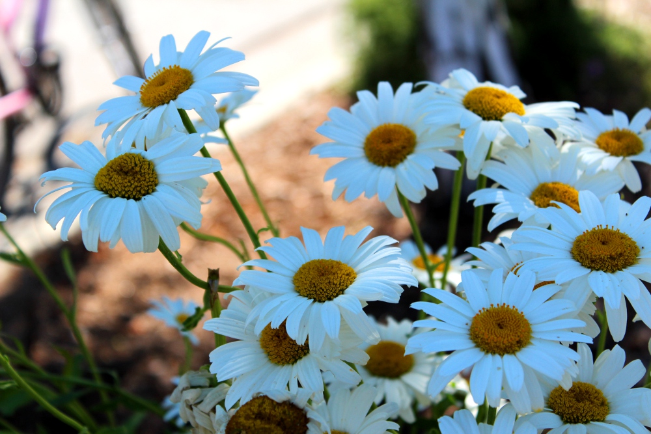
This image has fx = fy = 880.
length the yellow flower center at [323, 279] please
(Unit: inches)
1.0 inches
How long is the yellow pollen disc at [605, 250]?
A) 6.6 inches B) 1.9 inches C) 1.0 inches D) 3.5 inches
C)
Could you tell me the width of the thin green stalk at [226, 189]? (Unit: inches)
0.1 inches
